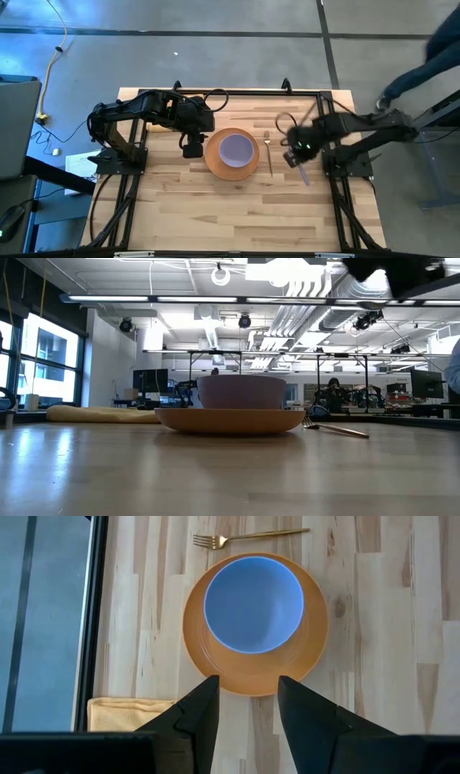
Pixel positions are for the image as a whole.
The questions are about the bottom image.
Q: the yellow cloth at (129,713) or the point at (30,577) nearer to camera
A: the yellow cloth at (129,713)
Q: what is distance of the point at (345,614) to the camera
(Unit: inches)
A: approx. 15.9in
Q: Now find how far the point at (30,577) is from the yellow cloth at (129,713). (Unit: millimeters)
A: approx. 1769mm
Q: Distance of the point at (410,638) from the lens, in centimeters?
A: approx. 38.2cm
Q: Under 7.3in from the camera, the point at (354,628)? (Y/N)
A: N
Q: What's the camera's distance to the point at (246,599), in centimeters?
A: approx. 39.4cm
